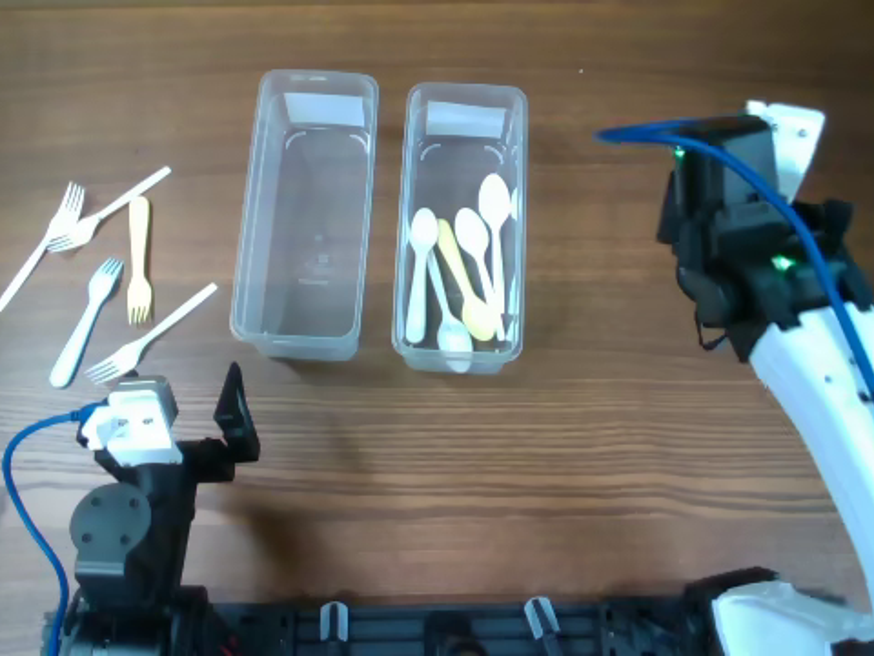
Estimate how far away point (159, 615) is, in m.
0.64
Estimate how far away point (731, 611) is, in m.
0.65
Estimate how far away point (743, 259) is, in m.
0.51
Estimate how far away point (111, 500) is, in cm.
59.4
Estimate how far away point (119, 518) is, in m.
0.59
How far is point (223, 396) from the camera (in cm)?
71.7
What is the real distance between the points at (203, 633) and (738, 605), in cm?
43.4
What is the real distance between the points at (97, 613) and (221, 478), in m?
0.15
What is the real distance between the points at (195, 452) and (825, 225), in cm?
54.0
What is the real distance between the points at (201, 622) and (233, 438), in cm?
15.6
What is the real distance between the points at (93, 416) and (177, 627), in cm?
20.2
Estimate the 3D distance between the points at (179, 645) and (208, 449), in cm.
15.1
